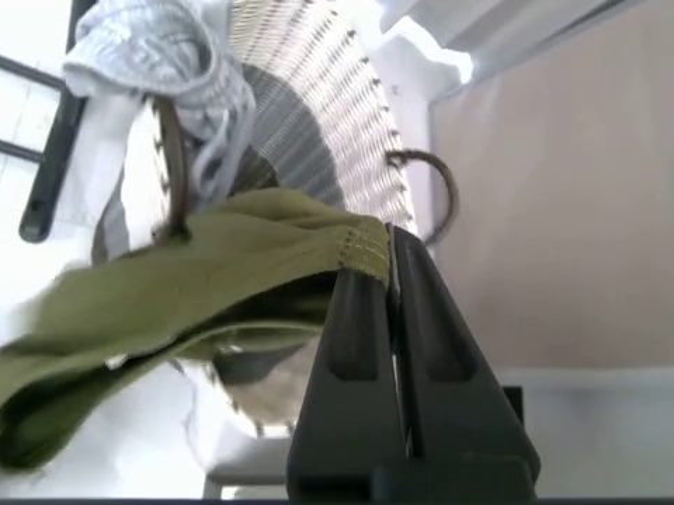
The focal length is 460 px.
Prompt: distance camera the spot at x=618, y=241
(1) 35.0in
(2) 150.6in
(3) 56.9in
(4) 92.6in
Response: 1

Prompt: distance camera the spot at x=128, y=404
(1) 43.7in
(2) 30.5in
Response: 2

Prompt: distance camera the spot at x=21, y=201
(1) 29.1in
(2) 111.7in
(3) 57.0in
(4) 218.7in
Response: 1

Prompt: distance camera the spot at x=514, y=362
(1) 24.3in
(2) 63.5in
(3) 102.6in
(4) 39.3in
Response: 4

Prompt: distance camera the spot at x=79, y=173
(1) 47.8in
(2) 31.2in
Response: 2

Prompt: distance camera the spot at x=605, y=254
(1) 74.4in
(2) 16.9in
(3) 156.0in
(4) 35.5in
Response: 4

